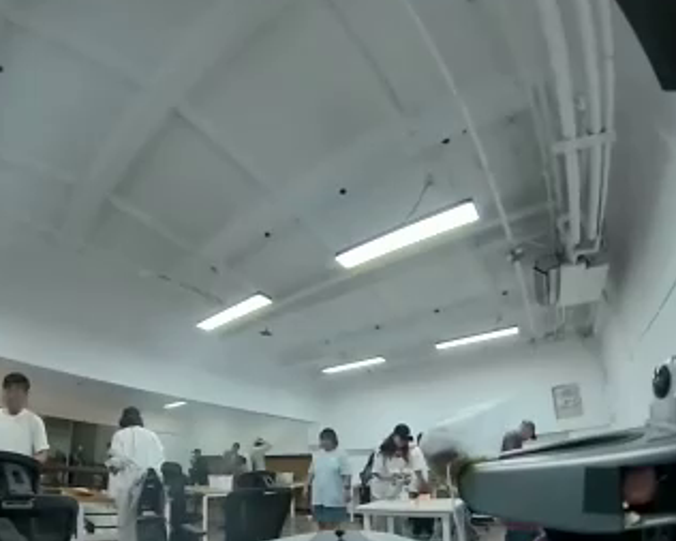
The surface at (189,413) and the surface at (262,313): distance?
2585 millimeters
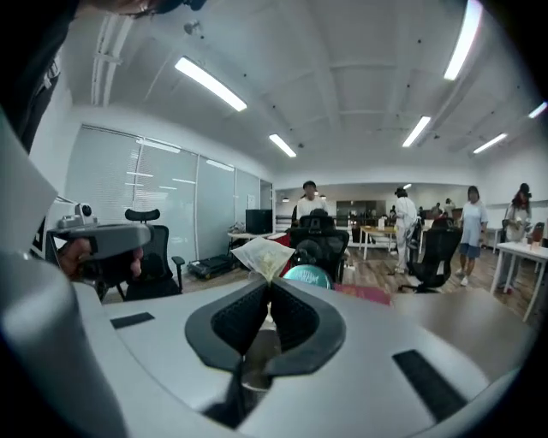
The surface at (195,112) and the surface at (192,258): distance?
3121 millimeters
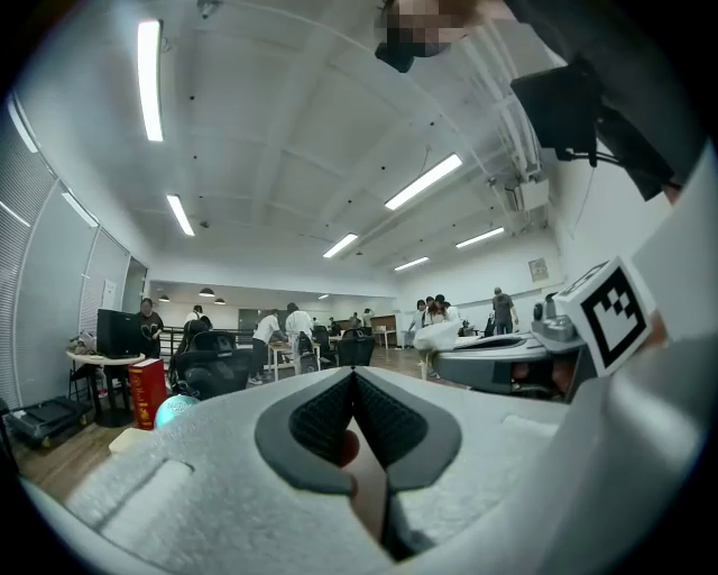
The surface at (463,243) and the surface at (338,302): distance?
4589 millimeters
